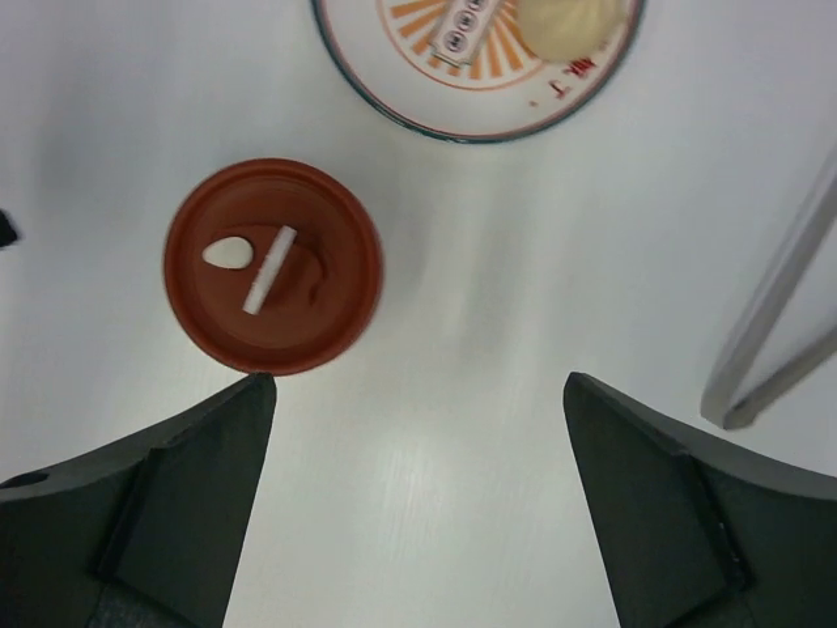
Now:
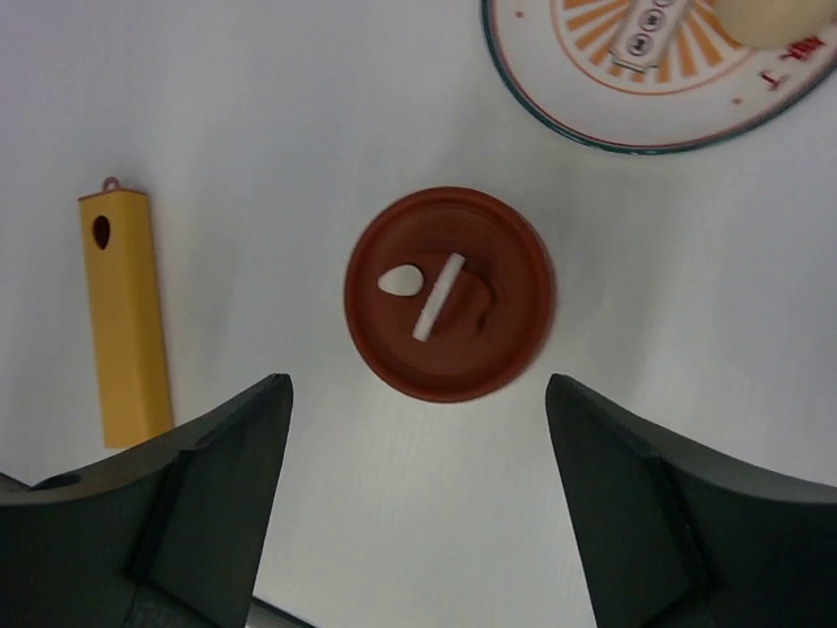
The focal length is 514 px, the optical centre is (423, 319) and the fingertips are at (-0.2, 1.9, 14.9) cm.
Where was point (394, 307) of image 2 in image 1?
[221, 279]
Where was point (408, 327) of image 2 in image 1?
[238, 300]
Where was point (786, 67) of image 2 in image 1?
[568, 80]
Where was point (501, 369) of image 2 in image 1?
[331, 341]
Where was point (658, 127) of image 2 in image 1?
[470, 119]
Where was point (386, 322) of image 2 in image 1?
[212, 294]
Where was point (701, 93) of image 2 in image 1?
[505, 93]
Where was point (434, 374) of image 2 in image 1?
[263, 347]
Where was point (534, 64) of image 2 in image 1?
[360, 45]
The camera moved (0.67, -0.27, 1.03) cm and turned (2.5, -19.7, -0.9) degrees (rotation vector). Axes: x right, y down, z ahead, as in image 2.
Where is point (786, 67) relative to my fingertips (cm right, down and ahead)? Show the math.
In image 1: (568, 80)
Lens distortion: small
Corrected for the turn = (568, 80) rotated by (-2.5, 19.7, 0.9) degrees = (788, 71)
Shift in y = 71 - 67 = 4 px, too small to triangulate
Depth by eye ≈ 25.6 cm
Right of the camera ≈ 18.3 cm
Down from the camera ≈ -12.7 cm
From the fingertips = (right, down, depth) - fingertips = (18.3, -12.7, 25.6) - (-0.2, 1.9, 14.9) = (18.5, -14.6, 10.7) cm
Between the fingers? no
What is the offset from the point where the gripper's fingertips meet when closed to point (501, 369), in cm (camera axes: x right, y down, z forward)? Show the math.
In image 1: (331, 341)
Lens distortion: small
Corrected for the turn = (331, 341) rotated by (-2.5, 19.7, 0.9) degrees = (509, 364)
Shift in x = 509 - 501 = 8 px, too small to triangulate
Depth by eye ≈ 25.7 cm
Right of the camera = (x - centre x) · depth / focal length = (501 - 423) · 25.7 / 514 = 3.9 cm
Down from the camera = (y - centre y) · depth / focal length = (369 - 319) · 25.7 / 514 = 2.5 cm
From the fingertips = (right, down, depth) - fingertips = (3.9, 2.5, 25.7) - (-0.2, 1.9, 14.9) = (4.1, 0.6, 10.8) cm
Between the fingers? no
